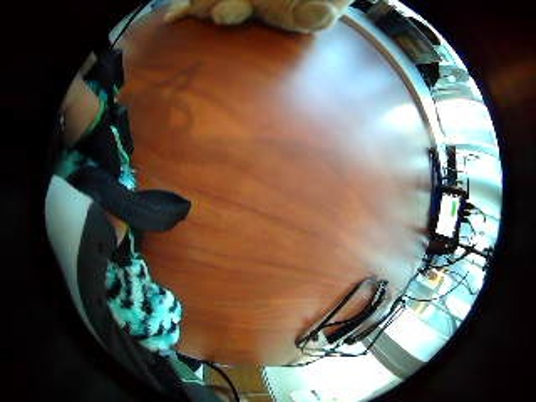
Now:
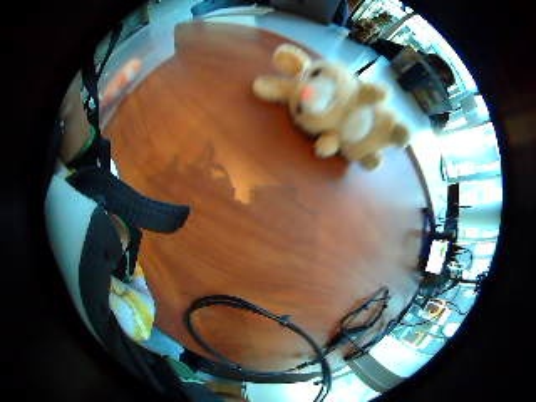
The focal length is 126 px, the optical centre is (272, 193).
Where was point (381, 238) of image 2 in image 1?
[375, 162]
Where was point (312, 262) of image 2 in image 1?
[192, 201]
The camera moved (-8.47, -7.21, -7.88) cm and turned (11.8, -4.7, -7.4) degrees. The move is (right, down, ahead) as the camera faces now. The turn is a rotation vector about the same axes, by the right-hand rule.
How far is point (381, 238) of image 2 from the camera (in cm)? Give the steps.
Same point in image 1: (375, 162)
Lens distortion: too large to triangulate
Depth by eye ≈ 16.0 cm
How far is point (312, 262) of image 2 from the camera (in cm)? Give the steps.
Same point in image 1: (192, 201)
Lens distortion: too large to triangulate
Depth by eye ≈ 13.7 cm
